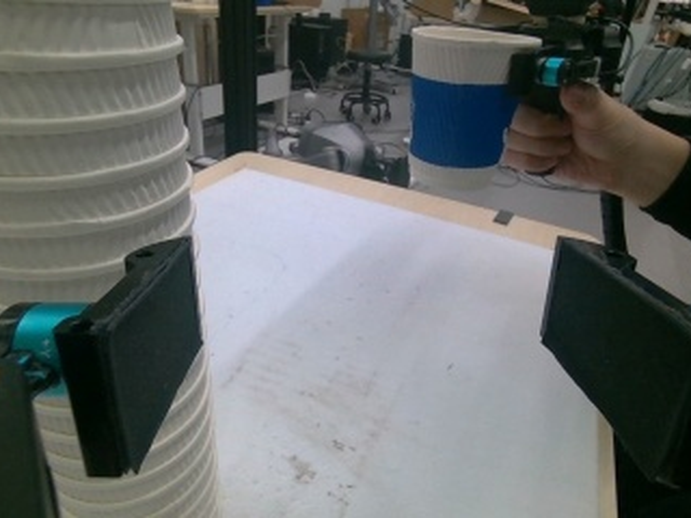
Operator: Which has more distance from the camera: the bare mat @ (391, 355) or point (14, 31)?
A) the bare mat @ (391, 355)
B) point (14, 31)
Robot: A) the bare mat @ (391, 355)
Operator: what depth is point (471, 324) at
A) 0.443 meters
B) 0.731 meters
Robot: A) 0.443 meters
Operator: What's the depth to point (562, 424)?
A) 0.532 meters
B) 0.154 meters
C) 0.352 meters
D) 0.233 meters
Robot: C) 0.352 meters
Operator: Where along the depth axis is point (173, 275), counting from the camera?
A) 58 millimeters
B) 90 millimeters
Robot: B) 90 millimeters
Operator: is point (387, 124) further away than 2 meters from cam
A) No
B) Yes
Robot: B) Yes
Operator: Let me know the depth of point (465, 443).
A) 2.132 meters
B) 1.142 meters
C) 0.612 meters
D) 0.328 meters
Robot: D) 0.328 meters
